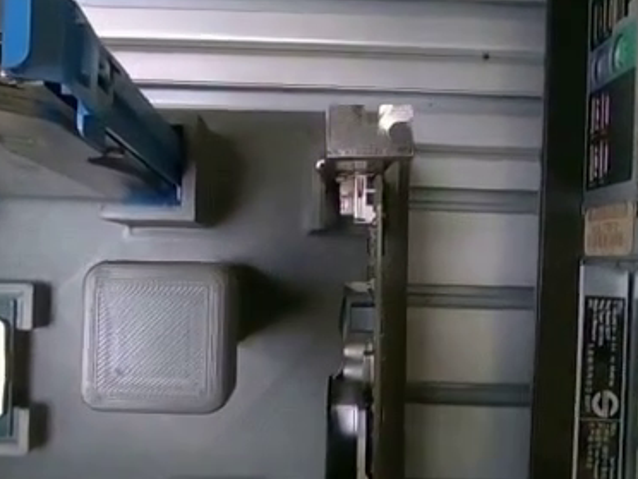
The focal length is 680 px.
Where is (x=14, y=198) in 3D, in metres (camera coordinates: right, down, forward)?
(-0.121, -0.016, 0.266)

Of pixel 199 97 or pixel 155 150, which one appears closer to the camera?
pixel 155 150

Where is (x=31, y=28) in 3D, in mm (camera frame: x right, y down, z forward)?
(-47, -34, 109)

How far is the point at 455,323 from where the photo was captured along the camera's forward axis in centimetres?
27.5

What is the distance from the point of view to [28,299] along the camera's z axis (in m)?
0.252

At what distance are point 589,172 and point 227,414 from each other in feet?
0.548

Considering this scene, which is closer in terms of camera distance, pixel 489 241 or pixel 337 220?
pixel 337 220

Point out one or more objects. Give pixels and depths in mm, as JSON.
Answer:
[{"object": "grey tray", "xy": [259, 241], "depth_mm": 270}]

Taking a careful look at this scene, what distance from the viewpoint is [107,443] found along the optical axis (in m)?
0.261

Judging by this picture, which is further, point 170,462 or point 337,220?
point 170,462

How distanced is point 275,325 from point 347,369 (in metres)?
0.071

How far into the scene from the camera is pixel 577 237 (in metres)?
0.258

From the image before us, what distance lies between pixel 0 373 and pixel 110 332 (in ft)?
0.485

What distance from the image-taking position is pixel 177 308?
12.8cm

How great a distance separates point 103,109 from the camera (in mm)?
145

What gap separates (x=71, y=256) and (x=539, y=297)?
0.183m

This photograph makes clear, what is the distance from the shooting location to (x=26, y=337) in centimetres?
26.2

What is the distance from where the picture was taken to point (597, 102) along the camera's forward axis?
9.88 inches
